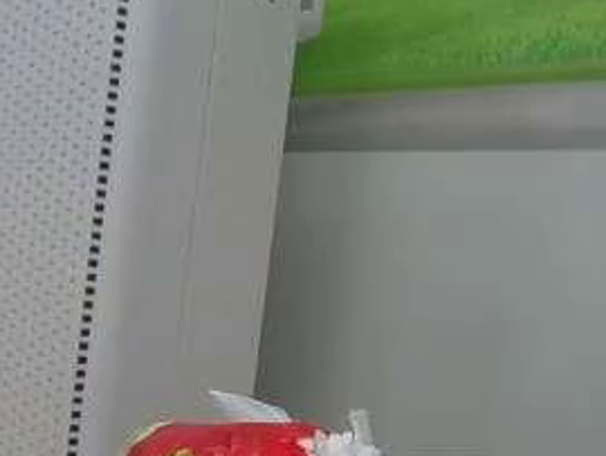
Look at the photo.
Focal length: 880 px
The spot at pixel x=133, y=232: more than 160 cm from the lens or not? no
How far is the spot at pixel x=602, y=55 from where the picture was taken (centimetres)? 113.8 cm
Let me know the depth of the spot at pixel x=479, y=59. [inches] 48.2 in
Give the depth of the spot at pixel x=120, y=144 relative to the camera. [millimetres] 858 mm
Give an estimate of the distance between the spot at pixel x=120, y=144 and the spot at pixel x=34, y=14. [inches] 7.7 in
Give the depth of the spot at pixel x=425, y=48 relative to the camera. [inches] 49.9 in
